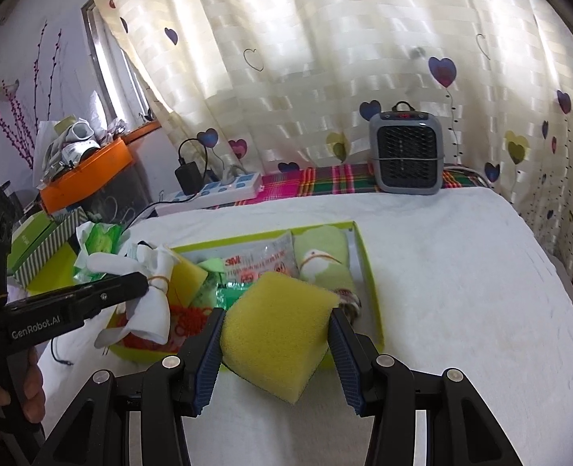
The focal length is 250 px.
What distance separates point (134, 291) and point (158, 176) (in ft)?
1.87

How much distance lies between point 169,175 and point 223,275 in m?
0.48

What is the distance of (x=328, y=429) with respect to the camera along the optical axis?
0.13 m

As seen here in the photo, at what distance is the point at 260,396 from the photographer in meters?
0.16

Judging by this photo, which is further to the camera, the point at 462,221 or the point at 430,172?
the point at 430,172

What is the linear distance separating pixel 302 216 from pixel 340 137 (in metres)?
0.22

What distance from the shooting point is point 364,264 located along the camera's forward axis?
227mm

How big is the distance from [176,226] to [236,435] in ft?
1.25

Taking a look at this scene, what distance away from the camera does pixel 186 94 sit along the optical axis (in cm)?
42.4

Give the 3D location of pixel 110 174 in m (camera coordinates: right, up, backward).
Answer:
(-0.414, 0.149, -0.467)

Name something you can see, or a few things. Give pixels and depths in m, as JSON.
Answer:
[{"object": "yellow sponge", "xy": [277, 332], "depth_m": 0.101}]

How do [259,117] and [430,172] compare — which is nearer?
[430,172]

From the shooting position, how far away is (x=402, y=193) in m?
0.36

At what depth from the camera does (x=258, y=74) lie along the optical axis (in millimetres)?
391

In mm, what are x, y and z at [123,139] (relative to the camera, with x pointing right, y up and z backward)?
(-463, 280, -562)

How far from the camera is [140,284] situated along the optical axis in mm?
158

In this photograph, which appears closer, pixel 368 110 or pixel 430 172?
pixel 430 172

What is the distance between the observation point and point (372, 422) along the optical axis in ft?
0.42
